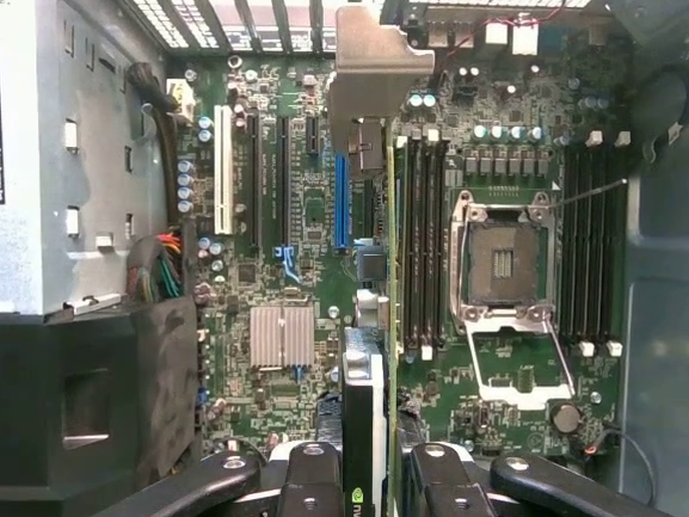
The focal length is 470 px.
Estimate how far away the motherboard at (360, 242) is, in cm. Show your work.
True size: about 30.3 cm
Edge pixels: (198, 242), (621, 242)
Apparent size = 621 - 198 = 423 px
Distance from the camera = focal length * true size / apparent size = 470 * 30.3 / 423 = 33.7 cm
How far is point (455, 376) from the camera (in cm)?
34.3
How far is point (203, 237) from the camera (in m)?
0.33
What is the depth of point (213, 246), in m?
0.32
